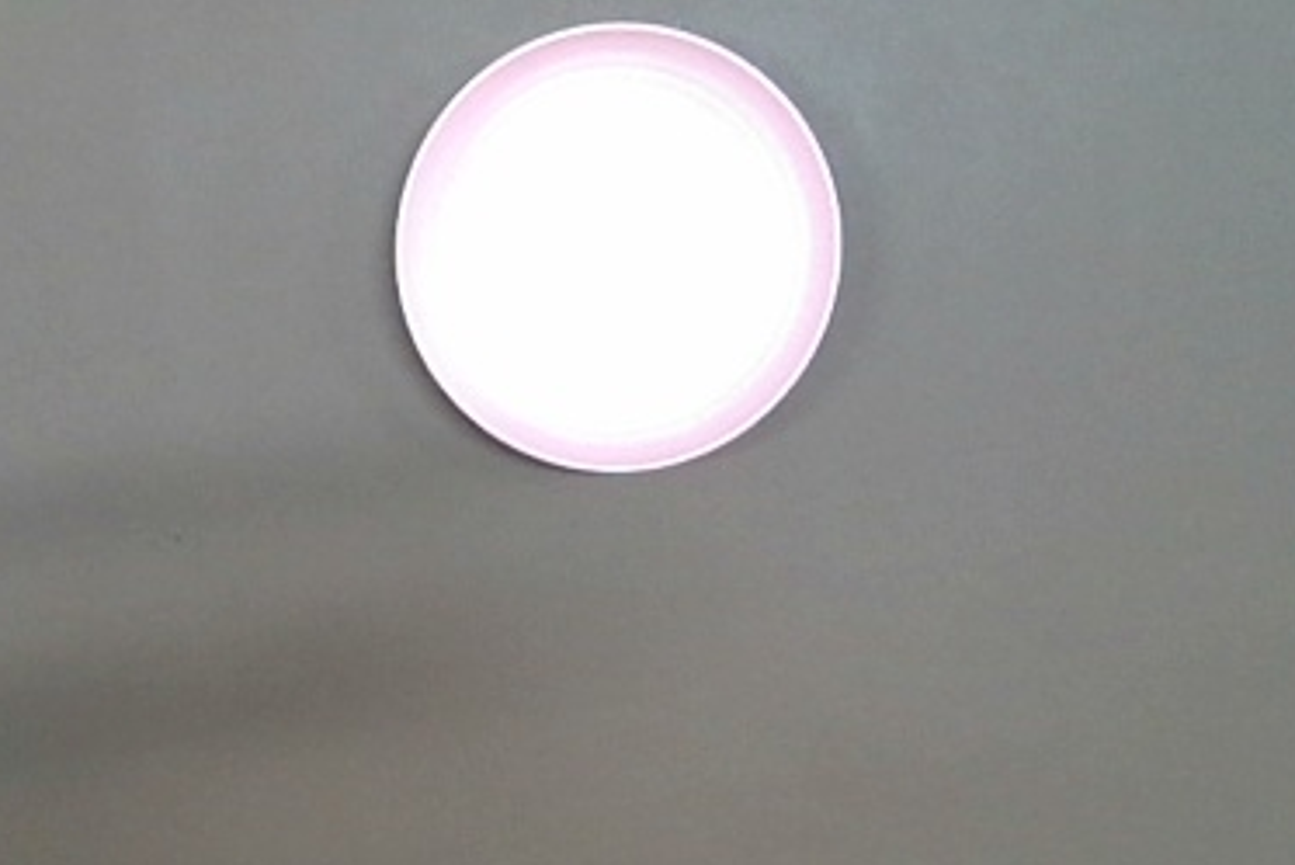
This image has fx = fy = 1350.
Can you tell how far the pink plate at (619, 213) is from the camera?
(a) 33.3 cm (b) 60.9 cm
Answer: b
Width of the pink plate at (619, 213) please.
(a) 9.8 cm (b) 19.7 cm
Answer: b
